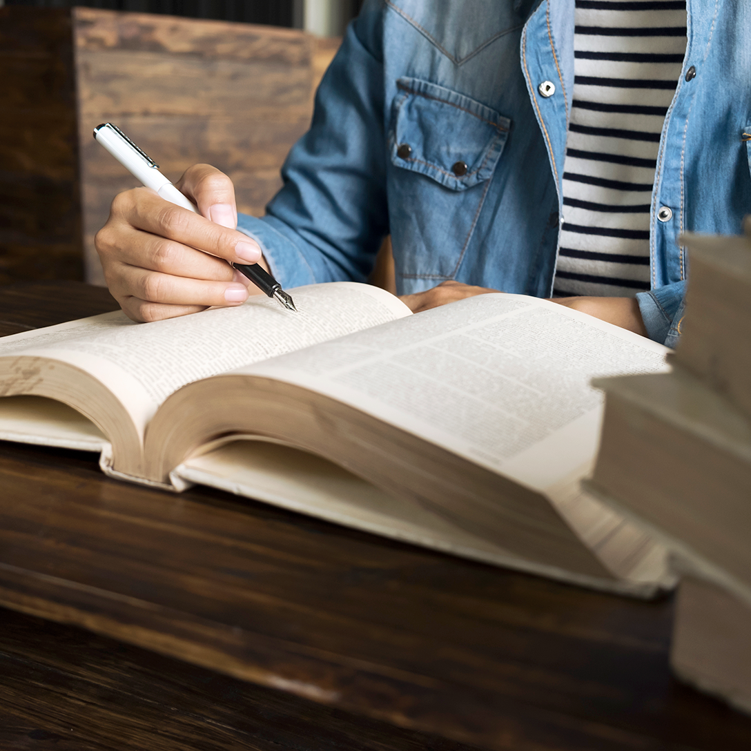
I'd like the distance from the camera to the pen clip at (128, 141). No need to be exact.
56 cm.
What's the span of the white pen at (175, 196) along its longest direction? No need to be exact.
13 cm.
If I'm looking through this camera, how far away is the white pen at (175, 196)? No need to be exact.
55 cm.
